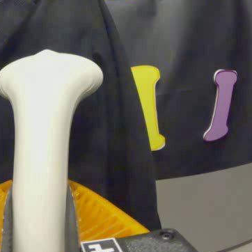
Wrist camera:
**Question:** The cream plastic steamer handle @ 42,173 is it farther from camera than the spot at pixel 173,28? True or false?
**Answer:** false

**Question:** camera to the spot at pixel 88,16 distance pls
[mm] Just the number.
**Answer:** 279

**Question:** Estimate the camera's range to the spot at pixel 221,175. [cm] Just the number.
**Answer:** 54.8

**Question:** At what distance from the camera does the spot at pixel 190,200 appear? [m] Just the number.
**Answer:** 0.451

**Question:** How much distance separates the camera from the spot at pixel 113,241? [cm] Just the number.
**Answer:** 7.9

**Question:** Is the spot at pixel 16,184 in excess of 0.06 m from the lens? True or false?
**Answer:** true

